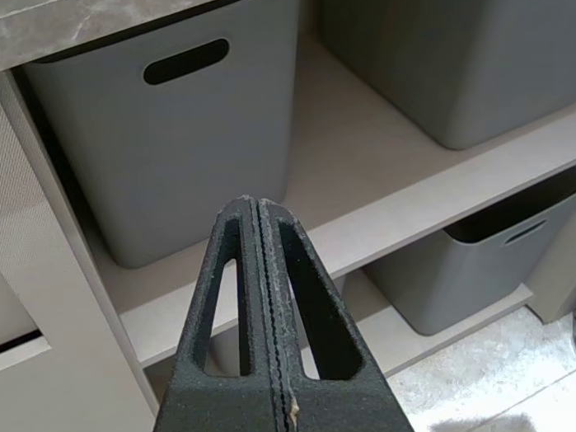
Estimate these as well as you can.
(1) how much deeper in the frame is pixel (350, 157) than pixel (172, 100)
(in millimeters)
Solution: 284
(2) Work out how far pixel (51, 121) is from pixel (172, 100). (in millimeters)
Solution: 110
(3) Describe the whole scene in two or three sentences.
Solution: A light-coloured shelving unit with a stone-look top holds smooth grey bins on an upper and a lower shelf, some with oval handle holes. A black gripper with slotted fingers reaches in from the bottom of the view. Pale, marbled flooring is visible at the lower right.
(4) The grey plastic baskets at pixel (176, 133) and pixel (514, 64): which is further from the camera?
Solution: pixel (514, 64)
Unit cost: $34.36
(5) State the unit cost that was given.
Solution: $34.36
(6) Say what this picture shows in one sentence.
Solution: A dark gripper points toward an open shelving unit that holds grey plastic bins on two levels.
